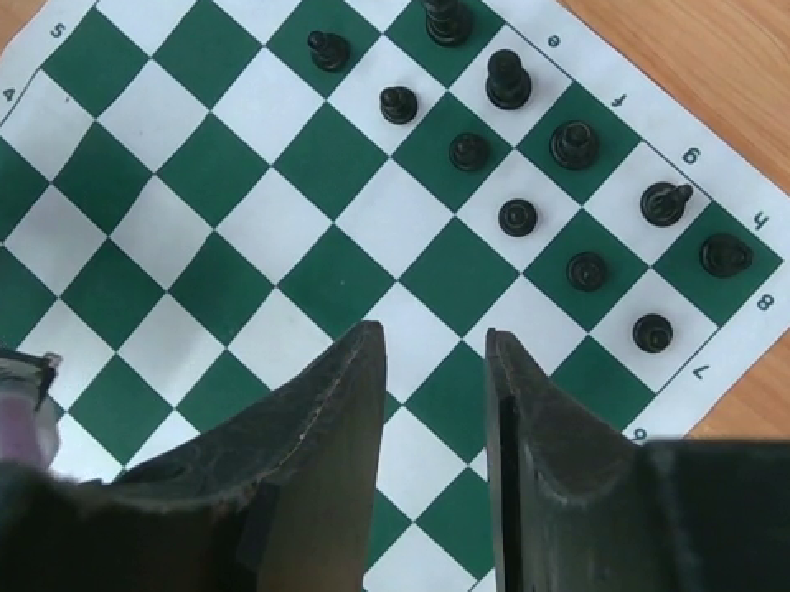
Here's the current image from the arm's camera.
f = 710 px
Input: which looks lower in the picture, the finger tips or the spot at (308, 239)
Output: the finger tips
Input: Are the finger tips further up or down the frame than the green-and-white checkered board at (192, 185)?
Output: down
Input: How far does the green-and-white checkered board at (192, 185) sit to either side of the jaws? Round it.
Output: 11 cm to the left
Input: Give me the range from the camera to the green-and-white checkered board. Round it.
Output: 31 cm
